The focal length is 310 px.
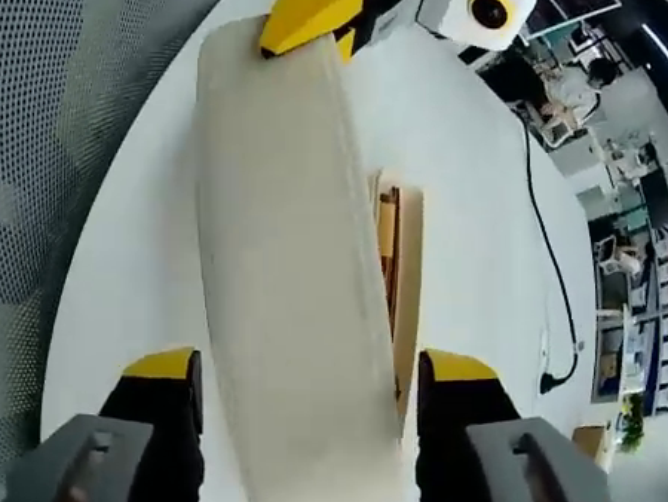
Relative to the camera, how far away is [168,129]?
17.4 centimetres

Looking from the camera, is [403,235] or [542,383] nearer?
[403,235]

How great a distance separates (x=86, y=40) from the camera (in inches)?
4.17

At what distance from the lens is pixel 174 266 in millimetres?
164

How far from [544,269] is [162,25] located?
2.041ft

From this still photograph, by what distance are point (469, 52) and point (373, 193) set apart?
2.159ft

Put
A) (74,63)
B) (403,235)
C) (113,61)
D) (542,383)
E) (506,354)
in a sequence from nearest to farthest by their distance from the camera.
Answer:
(74,63) → (113,61) → (403,235) → (506,354) → (542,383)

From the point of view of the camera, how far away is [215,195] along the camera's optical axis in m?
0.091

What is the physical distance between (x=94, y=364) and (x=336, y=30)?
8.14 inches

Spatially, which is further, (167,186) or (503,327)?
(503,327)

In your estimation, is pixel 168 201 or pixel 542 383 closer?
pixel 168 201

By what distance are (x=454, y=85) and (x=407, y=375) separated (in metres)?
0.427

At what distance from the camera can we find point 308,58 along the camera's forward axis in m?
0.096

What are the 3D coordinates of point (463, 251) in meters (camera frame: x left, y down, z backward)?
(-0.140, 0.003, -0.320)

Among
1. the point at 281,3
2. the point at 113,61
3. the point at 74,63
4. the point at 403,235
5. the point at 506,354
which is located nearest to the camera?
the point at 281,3

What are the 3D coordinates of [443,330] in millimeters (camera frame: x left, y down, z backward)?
(-103, 76, -277)

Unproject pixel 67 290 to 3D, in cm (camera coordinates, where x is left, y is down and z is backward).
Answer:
(14.4, 2.7, -12.5)

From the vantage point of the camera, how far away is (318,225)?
9.0 cm

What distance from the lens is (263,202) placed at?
9.0 cm

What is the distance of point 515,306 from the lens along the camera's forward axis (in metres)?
0.373

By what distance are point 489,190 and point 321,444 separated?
0.396 meters

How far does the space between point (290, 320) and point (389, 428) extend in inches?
1.91

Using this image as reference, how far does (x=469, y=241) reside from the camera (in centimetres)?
33.1
